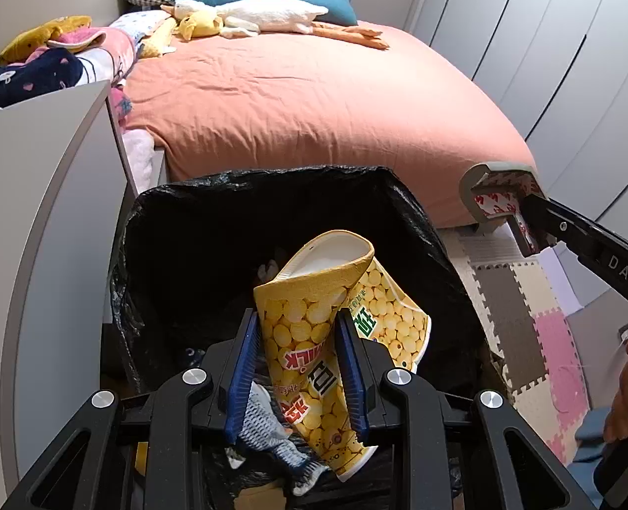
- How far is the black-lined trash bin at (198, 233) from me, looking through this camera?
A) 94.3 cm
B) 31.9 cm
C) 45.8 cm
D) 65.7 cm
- B
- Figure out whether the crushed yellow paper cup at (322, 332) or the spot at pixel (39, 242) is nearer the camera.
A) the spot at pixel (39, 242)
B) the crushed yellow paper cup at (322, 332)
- B
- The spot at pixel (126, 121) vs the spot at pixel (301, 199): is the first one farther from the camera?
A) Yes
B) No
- A
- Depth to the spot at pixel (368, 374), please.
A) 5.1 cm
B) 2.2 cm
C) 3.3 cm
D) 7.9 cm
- D
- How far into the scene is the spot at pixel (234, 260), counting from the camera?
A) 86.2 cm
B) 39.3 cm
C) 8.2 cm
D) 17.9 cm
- B
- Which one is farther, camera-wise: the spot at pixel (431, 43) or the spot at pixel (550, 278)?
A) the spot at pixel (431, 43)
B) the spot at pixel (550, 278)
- A
